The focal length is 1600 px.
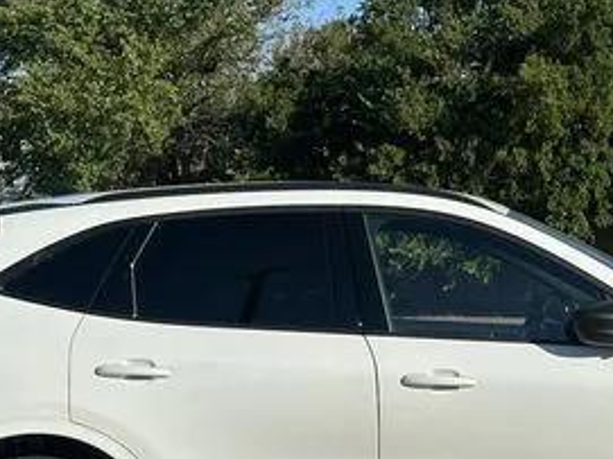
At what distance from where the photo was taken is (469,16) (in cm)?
2986

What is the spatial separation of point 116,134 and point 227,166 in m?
2.97

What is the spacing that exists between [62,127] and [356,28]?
599 cm

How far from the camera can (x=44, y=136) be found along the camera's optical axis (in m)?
30.9

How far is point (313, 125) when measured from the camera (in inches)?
1229

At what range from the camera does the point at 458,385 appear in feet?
20.0

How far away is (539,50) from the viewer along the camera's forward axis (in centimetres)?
2886

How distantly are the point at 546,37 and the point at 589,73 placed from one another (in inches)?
44.4

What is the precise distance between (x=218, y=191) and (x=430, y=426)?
1370mm

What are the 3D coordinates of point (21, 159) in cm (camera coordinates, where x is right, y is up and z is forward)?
(-560, 138, 3195)

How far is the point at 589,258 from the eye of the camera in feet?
20.7

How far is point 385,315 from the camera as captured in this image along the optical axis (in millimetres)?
6299

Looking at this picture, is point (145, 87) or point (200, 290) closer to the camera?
point (200, 290)

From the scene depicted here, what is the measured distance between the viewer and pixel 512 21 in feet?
94.2

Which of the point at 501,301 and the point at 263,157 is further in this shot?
the point at 263,157

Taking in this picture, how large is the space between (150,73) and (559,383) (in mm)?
25605

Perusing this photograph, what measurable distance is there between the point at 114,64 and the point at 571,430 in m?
25.7

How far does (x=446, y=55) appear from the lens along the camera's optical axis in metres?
29.5

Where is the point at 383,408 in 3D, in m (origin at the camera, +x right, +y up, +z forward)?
(0.30, -0.69, 6.12)

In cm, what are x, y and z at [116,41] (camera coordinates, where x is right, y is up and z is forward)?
(-374, 371, 3189)
